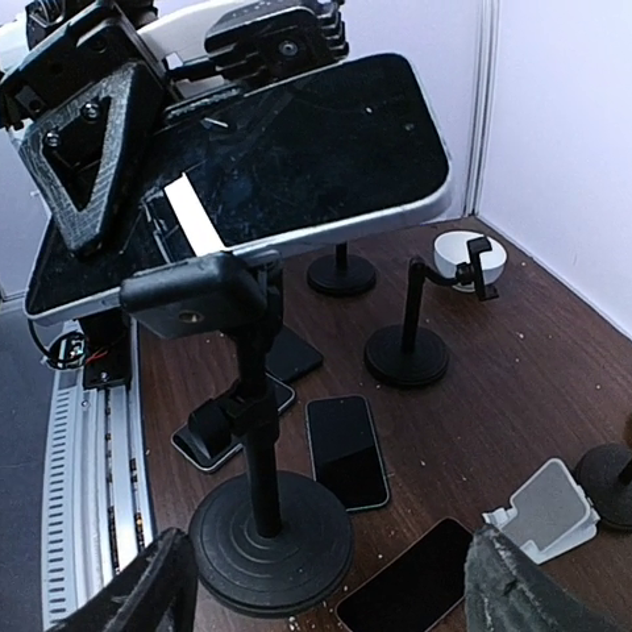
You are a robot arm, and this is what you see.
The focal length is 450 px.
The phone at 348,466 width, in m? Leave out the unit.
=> 0.072
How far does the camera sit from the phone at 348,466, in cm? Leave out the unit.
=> 44.5
